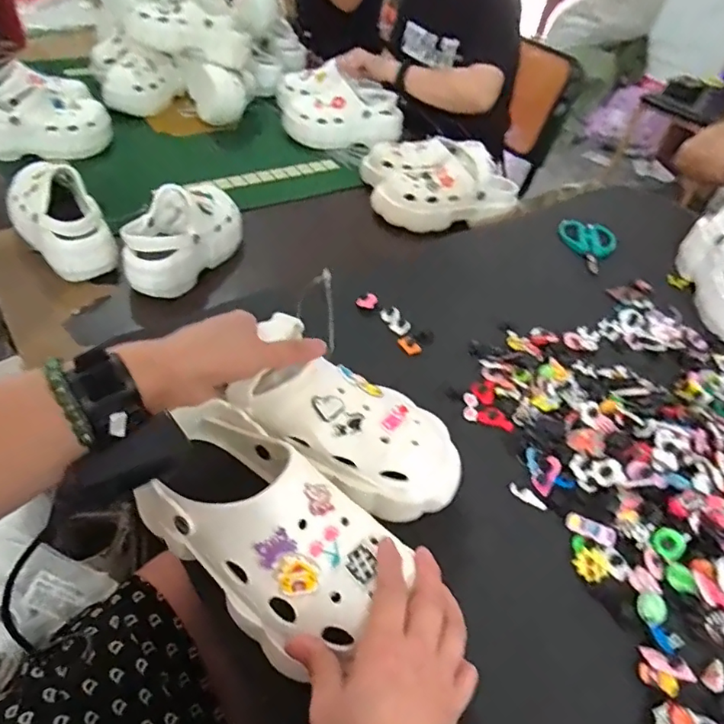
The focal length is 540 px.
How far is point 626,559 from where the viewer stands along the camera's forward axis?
0.47m

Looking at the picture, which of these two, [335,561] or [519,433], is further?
[519,433]

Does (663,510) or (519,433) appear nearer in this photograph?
(663,510)

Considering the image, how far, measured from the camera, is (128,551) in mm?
721

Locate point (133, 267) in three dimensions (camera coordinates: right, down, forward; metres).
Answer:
(-0.327, -0.133, 0.761)

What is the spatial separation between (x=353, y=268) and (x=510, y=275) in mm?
223

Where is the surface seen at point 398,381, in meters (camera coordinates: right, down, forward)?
(0.040, 0.024, 0.607)

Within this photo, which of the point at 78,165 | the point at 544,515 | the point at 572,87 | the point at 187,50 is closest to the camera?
the point at 544,515

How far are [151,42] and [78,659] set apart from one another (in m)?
1.18

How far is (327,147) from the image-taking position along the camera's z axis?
1219 mm

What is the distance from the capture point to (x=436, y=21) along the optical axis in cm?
138.8

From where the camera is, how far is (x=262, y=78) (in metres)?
1.38

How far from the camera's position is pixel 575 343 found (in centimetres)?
68.2

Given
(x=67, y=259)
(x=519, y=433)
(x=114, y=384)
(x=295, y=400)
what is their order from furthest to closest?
(x=67, y=259) > (x=519, y=433) > (x=295, y=400) > (x=114, y=384)

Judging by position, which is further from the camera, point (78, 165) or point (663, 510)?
point (78, 165)

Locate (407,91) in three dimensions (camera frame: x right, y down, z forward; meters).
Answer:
(0.092, -0.573, 1.209)

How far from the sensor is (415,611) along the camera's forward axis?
12.95 inches

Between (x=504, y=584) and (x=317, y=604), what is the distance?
7.92 inches

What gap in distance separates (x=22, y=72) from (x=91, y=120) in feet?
0.44

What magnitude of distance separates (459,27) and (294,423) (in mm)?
1312

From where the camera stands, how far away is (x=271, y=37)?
144.6 cm

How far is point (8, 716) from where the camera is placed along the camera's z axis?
0.44 meters

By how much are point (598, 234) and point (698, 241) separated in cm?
13.2
